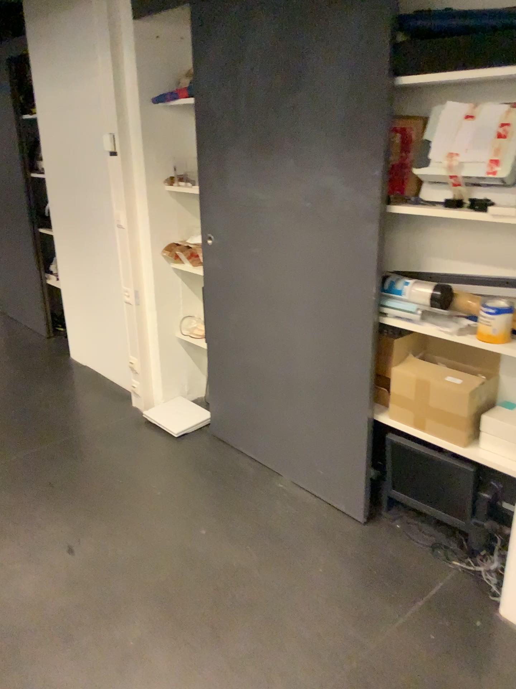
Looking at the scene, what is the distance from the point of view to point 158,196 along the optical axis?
2949 millimetres

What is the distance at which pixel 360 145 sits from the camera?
1898mm

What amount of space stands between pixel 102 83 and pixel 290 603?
2.61m

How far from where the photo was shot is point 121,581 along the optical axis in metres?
2.04

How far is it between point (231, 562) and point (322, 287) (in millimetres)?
1086

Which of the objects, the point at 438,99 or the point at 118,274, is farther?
the point at 118,274

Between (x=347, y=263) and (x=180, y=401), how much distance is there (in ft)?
5.34

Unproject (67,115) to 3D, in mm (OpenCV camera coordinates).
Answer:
(-1122, -1307, 3373)

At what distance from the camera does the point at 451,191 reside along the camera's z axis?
5.87 feet

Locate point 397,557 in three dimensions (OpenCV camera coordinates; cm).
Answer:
(53, 83, 215)

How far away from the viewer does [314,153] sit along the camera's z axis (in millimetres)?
2057

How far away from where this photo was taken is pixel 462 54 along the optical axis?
1.62 m

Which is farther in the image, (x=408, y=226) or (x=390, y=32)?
(x=408, y=226)

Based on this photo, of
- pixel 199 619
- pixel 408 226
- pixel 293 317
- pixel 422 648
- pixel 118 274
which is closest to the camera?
pixel 422 648

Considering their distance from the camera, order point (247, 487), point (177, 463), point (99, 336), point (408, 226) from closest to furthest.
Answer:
point (408, 226) < point (247, 487) < point (177, 463) < point (99, 336)

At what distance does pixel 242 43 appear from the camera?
2199 mm

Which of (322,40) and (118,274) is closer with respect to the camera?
(322,40)

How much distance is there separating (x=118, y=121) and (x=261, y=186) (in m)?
1.07

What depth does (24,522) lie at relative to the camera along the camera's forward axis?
2.36m

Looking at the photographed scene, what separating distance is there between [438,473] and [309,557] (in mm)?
577

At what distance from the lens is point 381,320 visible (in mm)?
2135

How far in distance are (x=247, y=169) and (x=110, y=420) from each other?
1647 millimetres

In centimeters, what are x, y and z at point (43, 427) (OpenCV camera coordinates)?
(-118, 50, 314)
